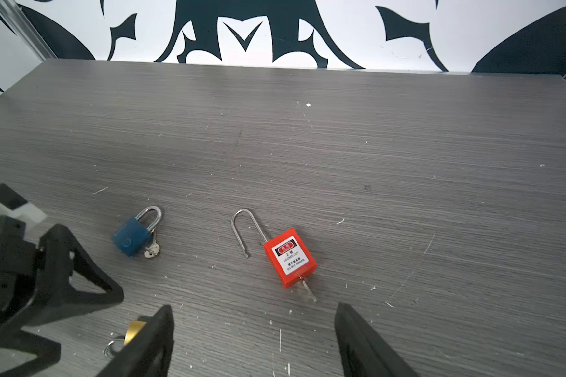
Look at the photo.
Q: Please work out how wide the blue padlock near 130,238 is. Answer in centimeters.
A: 3.7 centimeters
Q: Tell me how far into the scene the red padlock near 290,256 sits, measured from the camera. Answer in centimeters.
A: 22.7 centimeters
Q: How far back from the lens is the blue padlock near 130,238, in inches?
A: 10.5 inches
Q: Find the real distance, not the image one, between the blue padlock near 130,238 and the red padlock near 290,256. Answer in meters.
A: 0.194 meters
